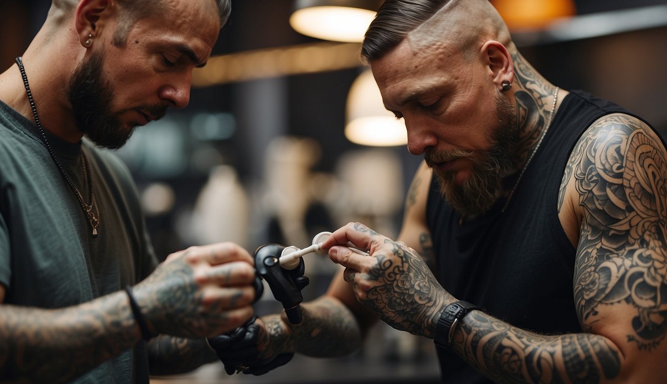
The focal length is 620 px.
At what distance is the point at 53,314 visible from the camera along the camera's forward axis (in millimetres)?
1172

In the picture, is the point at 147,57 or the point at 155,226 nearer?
the point at 147,57

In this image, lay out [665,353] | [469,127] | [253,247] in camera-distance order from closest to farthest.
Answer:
[665,353]
[469,127]
[253,247]

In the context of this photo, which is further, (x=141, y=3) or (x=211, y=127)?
(x=211, y=127)

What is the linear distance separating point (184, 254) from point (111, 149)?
53 cm

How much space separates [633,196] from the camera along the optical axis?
4.51 feet

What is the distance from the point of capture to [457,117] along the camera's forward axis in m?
1.63

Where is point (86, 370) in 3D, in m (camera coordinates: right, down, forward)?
(-0.48, 0.34, 1.18)

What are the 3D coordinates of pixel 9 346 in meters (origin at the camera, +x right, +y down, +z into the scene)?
(-0.59, 0.28, 1.12)

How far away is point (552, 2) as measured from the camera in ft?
13.2

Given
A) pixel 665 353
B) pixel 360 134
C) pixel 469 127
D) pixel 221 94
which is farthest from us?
pixel 221 94

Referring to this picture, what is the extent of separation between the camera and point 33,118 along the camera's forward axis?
58.1 inches

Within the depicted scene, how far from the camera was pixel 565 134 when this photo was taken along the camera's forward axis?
1.59 meters

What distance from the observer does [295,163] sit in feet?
20.8

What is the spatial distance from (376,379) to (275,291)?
4.38 feet

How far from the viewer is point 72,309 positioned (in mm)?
1186

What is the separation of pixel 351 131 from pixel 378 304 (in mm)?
2265

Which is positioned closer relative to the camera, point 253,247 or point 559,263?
point 559,263

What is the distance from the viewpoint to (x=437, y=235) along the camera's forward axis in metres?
1.91

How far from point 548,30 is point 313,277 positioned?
10.2 ft

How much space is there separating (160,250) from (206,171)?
47.5 inches

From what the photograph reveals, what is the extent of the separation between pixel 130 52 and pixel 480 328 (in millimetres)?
1064

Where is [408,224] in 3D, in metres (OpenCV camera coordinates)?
(0.25, 0.11, 2.04)
